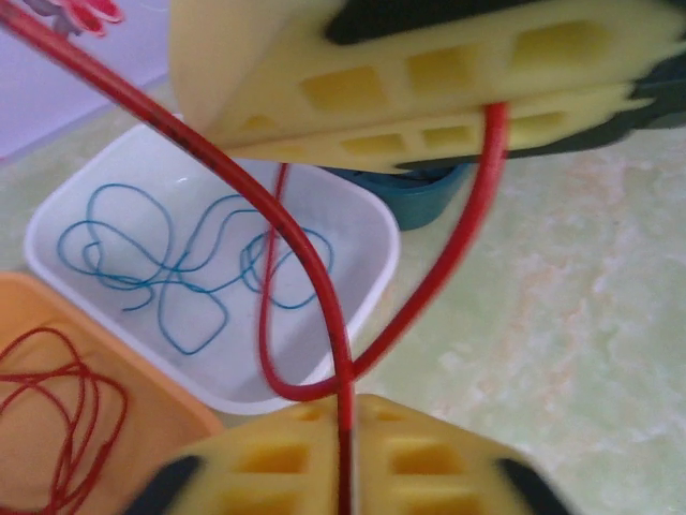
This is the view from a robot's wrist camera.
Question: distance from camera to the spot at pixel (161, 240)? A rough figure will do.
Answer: The camera is 0.35 m from the spot at pixel (161, 240).

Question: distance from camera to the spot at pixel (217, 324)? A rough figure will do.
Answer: The camera is 0.31 m from the spot at pixel (217, 324).

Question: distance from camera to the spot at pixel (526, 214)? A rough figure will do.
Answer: The camera is 0.34 m from the spot at pixel (526, 214).

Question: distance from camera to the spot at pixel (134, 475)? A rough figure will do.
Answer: The camera is 0.26 m from the spot at pixel (134, 475).

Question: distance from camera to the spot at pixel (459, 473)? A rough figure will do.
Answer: The camera is 0.06 m from the spot at pixel (459, 473).

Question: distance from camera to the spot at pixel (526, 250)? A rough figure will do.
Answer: The camera is 0.32 m from the spot at pixel (526, 250).

